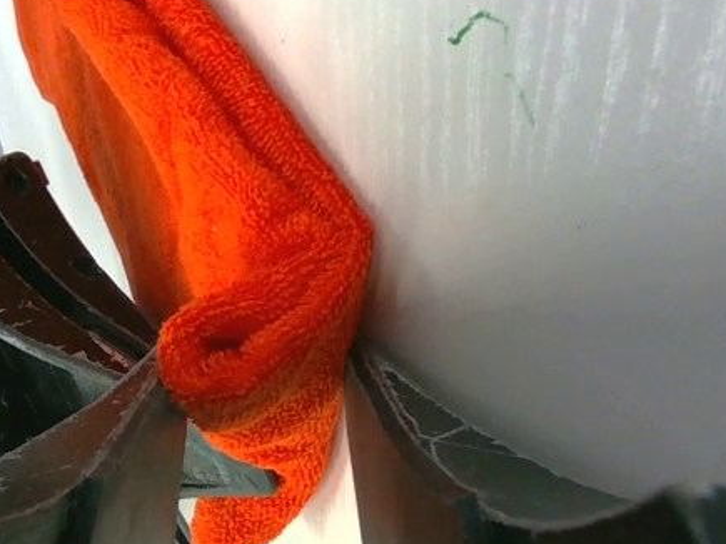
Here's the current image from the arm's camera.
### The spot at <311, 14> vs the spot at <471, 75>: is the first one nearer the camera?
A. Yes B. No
B.

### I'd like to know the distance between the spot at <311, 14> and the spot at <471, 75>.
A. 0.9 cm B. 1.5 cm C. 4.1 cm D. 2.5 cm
C.

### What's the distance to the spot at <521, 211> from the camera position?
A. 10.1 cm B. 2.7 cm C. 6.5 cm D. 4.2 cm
A.

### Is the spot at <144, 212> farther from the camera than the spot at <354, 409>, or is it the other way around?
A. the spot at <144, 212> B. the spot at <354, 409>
A.

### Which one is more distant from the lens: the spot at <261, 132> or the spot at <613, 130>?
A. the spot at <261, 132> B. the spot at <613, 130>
A.

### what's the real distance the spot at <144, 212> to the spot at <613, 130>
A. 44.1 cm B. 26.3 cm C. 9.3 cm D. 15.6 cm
D.

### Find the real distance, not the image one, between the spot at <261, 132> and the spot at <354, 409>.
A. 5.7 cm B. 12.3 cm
A.

